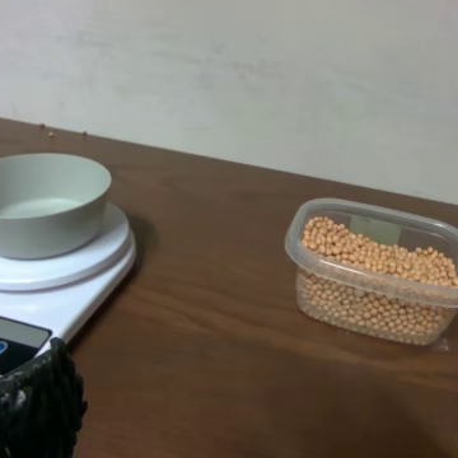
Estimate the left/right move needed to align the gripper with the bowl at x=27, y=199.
Measured sideways from the fingers, the position of the bowl at x=27, y=199 is 0.227 metres to the left.
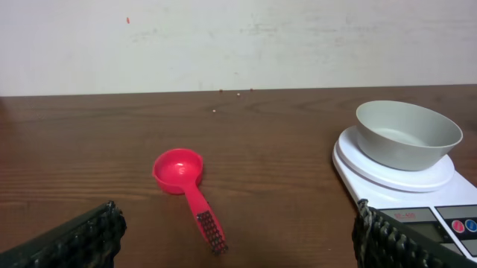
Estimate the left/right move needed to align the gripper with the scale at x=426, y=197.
Measured sideways from the fingers, the position of the scale at x=426, y=197 is 0.219 metres to the right.
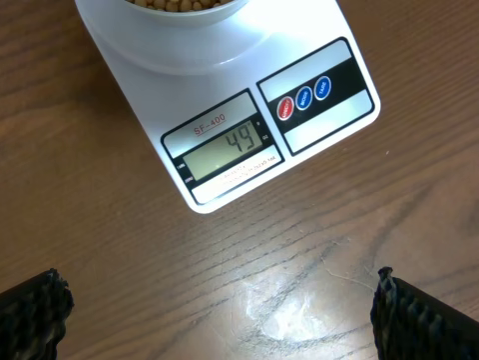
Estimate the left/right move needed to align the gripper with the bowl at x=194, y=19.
Measured sideways from the fingers, the position of the bowl at x=194, y=19 is 0.016 metres to the left.
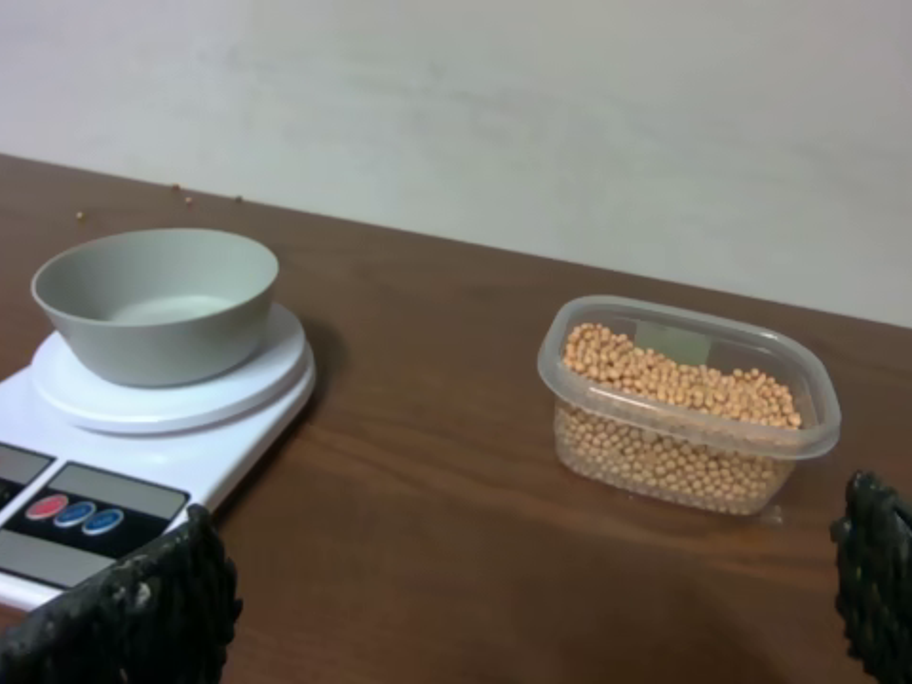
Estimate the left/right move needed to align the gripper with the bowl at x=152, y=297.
Measured sideways from the fingers, the position of the bowl at x=152, y=297 is 0.227 metres to the left.
